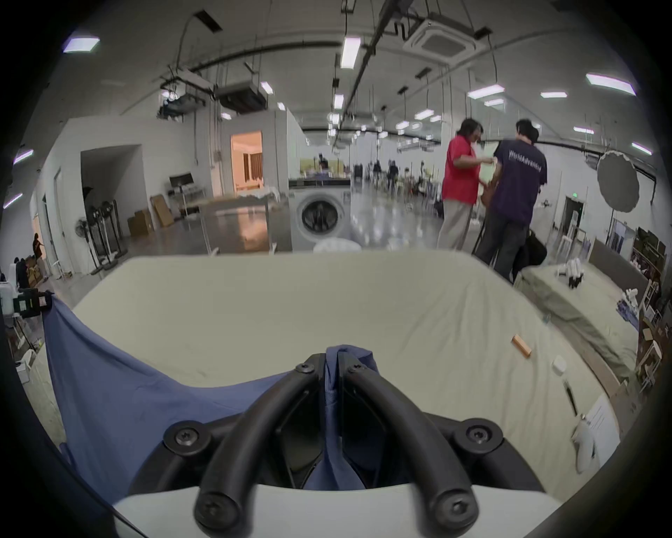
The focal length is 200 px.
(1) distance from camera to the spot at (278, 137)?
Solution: 17.6 ft
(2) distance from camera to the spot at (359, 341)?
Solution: 1.4 ft
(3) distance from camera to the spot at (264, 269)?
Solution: 2.3 ft
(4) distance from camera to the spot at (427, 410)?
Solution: 0.9 ft
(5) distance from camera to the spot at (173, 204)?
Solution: 14.0 ft
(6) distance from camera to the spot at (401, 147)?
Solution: 21.4 ft
